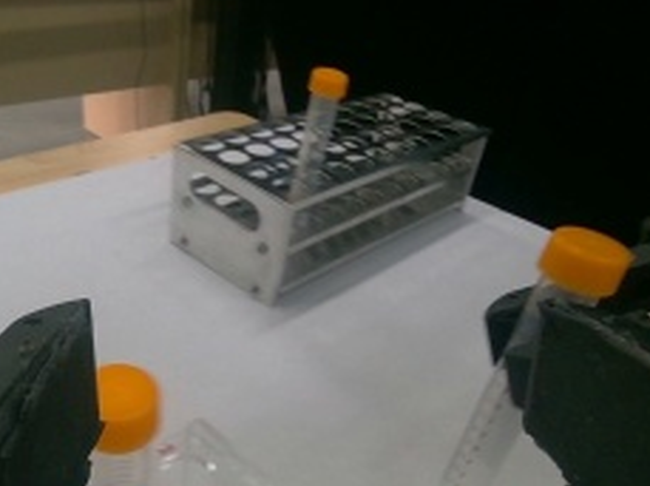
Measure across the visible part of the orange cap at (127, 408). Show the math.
Real size ≈ 2.2 cm
Edges: (127, 365), (127, 453)
Size in the image = 453 - 365 = 88 px
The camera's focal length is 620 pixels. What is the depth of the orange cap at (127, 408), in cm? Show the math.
Depth = focal length * real size / size in the image = 620 * 2.2 / 88 = 15.5 cm
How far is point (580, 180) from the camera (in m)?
1.006
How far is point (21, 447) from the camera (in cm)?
7.2
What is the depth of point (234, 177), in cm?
37.1
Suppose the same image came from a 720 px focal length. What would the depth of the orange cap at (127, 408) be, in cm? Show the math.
Depth = focal length * real size / size in the image = 720 * 2.2 / 88 = 18.0 cm
